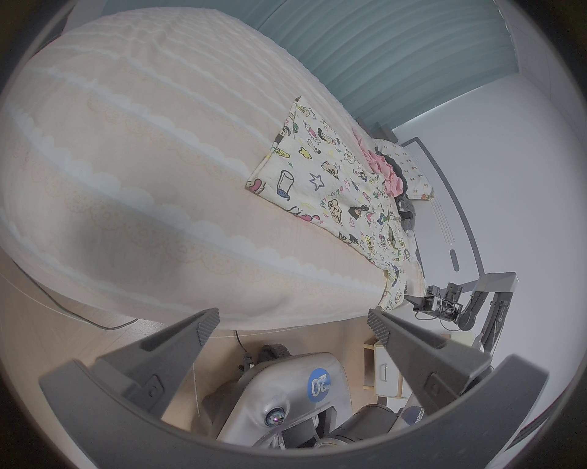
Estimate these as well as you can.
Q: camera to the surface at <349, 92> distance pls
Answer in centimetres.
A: 115.6 centimetres
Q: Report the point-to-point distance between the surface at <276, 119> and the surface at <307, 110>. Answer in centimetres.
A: 17.8 centimetres
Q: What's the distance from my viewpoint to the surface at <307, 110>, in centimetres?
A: 35.0 centimetres
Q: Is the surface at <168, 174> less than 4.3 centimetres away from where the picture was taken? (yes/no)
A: no
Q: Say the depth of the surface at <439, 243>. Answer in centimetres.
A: 87.9 centimetres
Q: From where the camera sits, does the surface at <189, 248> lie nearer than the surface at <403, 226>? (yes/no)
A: yes
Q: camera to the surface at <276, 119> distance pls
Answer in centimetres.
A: 24.0 centimetres
